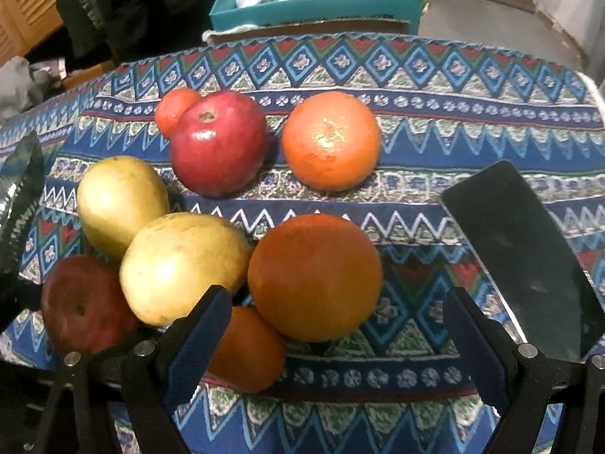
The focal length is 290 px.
Input: Determine whether the orange located at (314, 270) is narrower than 14 cm.
Output: Yes
Input: Which one's nearer, the teal crate or the black phone?
Output: The black phone
Input: What's the distance from my viewpoint to the orange located at (314, 270)? [centimetres]
Output: 12.3 cm
